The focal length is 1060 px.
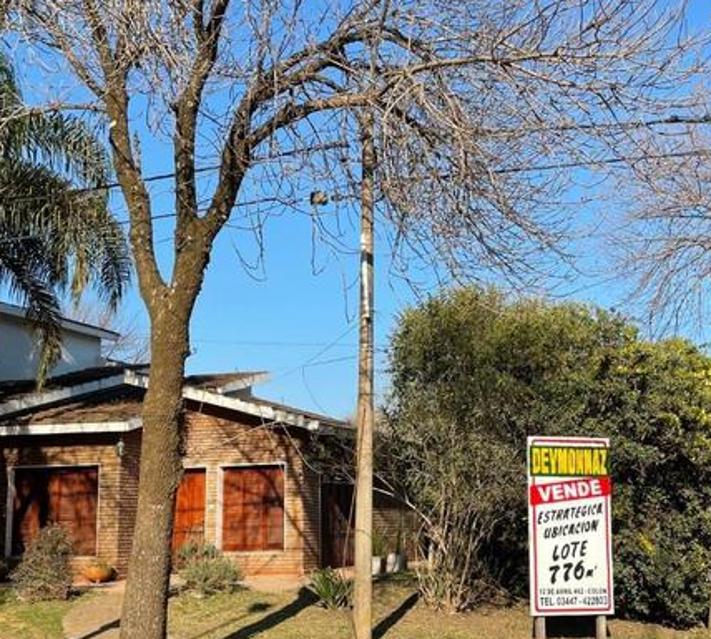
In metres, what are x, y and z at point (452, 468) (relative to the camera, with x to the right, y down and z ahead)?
(1.27, 1.96, 13.76)

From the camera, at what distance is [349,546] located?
2179 cm

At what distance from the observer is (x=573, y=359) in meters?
14.6

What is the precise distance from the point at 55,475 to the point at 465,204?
13.2 meters

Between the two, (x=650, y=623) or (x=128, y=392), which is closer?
(x=650, y=623)

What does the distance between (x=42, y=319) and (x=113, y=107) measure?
8572 mm

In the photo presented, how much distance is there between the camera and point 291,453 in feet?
66.7

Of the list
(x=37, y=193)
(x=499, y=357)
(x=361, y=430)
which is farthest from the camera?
(x=37, y=193)

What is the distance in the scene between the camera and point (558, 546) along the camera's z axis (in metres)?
13.1

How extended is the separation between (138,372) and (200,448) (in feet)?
7.79

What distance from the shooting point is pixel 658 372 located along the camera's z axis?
14.2m

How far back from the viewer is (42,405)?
21.1 m

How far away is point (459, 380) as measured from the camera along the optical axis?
1414 centimetres

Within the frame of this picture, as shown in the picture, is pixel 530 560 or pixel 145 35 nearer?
pixel 145 35

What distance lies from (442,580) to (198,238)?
21.0ft

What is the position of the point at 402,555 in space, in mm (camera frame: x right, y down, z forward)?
(1024, 5104, 22608)

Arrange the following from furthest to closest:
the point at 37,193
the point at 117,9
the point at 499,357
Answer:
the point at 37,193, the point at 499,357, the point at 117,9

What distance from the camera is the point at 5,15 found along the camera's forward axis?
35.5 ft

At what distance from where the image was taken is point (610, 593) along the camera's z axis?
13.0m

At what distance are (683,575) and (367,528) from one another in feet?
15.1

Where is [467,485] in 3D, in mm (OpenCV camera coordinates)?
(1475, 2186, 13784)

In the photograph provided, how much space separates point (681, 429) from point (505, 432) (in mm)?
2348

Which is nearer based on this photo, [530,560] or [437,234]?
[437,234]
